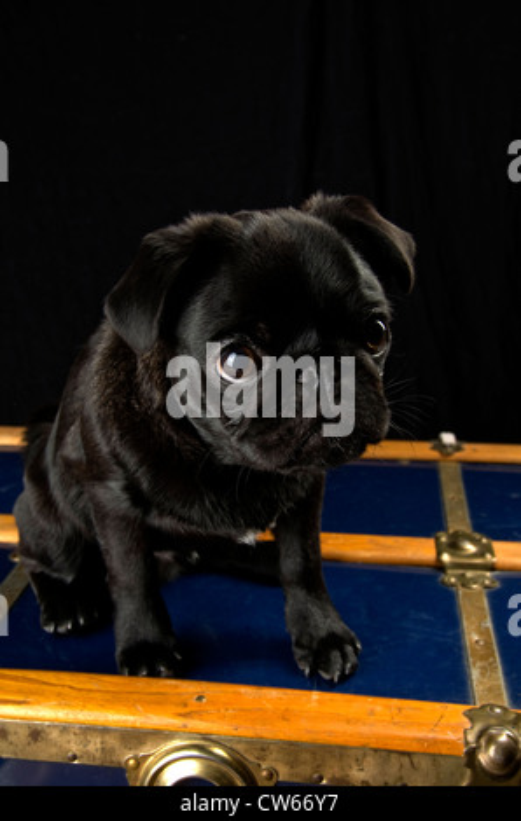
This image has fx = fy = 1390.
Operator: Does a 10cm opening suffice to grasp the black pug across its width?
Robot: No
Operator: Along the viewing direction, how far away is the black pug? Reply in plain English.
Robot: Close to 70.1cm.
